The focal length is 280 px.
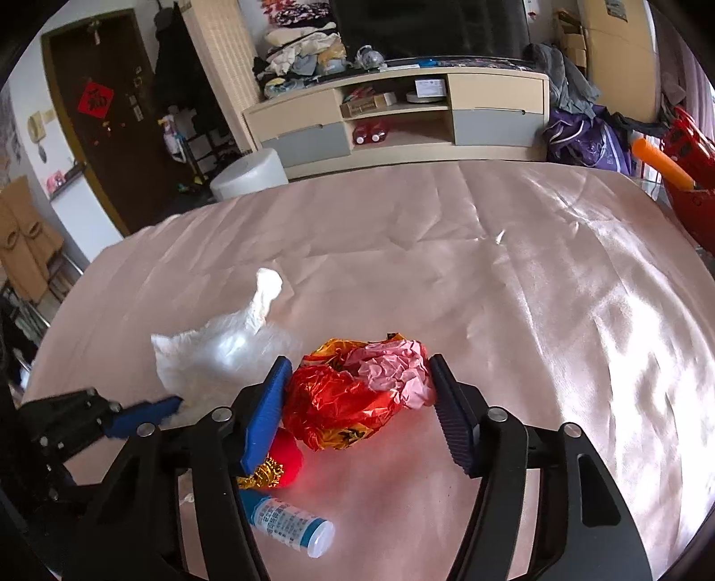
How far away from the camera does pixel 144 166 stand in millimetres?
1493

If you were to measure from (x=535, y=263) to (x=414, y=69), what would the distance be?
3.934 ft

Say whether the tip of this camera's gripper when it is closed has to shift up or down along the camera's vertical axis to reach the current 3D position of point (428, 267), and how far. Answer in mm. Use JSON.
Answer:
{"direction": "up", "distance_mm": 54}

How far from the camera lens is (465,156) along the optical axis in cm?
110.5

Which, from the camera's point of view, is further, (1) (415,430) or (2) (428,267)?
(2) (428,267)

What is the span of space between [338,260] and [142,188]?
2224mm

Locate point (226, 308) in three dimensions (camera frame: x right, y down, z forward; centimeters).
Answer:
(-10.1, 1.1, 19.7)

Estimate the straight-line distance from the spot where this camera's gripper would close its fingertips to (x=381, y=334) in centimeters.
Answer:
3.0

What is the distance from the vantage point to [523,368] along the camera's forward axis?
11.7 centimetres

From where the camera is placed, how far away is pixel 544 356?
11.6cm

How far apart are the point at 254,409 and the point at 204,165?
7.171ft

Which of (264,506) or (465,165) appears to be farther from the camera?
(465,165)

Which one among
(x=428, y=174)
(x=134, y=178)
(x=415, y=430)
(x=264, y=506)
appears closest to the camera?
(x=264, y=506)

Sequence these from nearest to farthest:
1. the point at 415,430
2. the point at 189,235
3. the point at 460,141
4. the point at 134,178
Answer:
the point at 415,430, the point at 189,235, the point at 460,141, the point at 134,178

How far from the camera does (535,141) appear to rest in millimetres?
934

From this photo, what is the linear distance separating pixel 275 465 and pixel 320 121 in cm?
135.7

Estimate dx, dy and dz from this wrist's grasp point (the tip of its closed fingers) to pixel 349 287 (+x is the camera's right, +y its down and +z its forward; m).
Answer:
(-0.006, -0.041, 0.053)

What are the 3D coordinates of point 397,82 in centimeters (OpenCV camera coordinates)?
(19.3, -100.4, 100.9)

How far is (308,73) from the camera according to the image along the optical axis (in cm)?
108.8

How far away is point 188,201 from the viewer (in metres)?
1.72

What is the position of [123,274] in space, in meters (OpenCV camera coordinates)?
(-0.358, -0.031, 0.309)

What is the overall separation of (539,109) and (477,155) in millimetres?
406

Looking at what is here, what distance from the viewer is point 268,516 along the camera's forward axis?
0.269 ft

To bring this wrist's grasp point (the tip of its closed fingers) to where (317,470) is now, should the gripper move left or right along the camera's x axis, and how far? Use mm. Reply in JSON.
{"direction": "left", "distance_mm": 20}

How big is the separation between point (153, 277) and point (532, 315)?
0.37m

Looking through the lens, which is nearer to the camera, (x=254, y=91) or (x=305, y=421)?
(x=305, y=421)

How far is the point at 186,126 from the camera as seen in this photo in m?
1.43
